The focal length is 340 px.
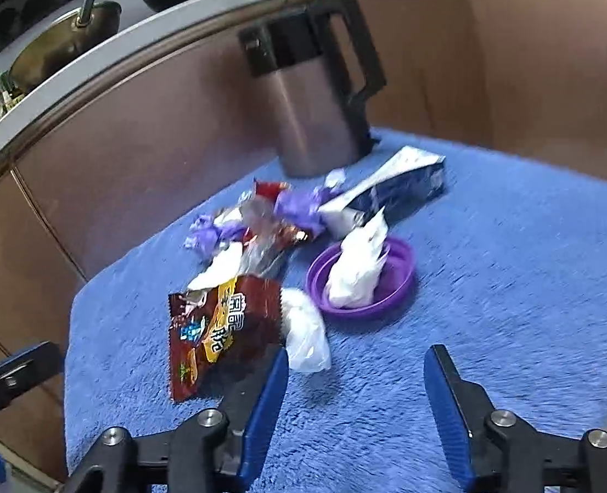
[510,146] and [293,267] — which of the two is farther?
[510,146]

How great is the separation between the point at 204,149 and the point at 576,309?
1.881ft

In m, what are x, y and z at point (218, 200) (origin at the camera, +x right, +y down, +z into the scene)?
(-0.145, -0.078, 0.555)

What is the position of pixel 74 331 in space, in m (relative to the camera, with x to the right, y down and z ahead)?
(-0.352, 0.118, 0.414)

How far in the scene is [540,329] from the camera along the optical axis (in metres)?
0.165

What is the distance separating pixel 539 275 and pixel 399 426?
14.5cm

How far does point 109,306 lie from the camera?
0.420m

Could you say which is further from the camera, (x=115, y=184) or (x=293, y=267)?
(x=115, y=184)

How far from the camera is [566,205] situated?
0.780 feet

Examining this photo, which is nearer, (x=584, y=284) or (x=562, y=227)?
(x=584, y=284)

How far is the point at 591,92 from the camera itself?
1.888 feet

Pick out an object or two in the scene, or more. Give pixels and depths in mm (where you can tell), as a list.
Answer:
- white tissue (358,263): 220 mm
- clear plastic wrap (305,332)

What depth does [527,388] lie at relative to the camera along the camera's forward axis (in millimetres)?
142

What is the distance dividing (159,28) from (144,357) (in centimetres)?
49.5

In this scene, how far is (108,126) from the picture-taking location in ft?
1.531

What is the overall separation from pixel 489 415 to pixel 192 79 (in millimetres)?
601

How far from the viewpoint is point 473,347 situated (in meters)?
0.179

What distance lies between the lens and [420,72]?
0.743 meters
